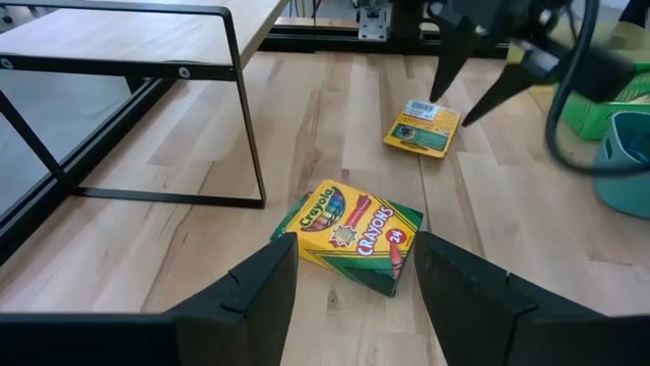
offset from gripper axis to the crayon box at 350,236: right 8 millimeters, down 73 millimeters
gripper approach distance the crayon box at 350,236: 139 millimeters
